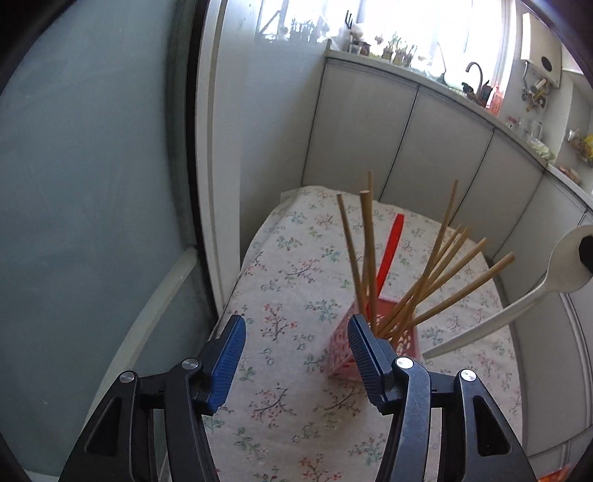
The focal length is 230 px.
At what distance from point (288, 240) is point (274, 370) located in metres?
0.237

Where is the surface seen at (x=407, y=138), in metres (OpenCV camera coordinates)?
(0.480, -0.536, 0.815)

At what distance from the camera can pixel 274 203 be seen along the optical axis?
0.836 meters

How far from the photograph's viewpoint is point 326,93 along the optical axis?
0.799m

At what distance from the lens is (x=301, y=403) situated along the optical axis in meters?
0.238

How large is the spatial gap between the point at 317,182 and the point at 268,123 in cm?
61.9

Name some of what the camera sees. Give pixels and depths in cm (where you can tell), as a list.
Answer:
- floral tablecloth (289, 281): 36.8 cm
- pink perforated utensil basket (343, 348): 24.0 cm
- spoon (519, 304)
- frosted glass door (92, 185)
- red utensil (389, 252): 23.6 cm

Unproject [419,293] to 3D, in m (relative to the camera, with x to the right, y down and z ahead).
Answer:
(0.134, 0.036, 0.226)

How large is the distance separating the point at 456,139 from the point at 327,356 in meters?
1.032

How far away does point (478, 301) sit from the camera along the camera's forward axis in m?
0.411

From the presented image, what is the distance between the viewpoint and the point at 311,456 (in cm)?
19.0

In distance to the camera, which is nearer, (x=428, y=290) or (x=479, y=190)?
(x=428, y=290)

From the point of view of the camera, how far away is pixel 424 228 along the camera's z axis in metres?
0.563

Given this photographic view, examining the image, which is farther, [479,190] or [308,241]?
[479,190]

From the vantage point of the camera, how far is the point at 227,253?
0.272 metres

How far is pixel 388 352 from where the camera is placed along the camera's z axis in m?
0.085

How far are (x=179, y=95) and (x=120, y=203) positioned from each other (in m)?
0.083

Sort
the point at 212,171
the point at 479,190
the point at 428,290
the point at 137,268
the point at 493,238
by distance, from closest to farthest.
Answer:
1. the point at 137,268
2. the point at 212,171
3. the point at 428,290
4. the point at 479,190
5. the point at 493,238
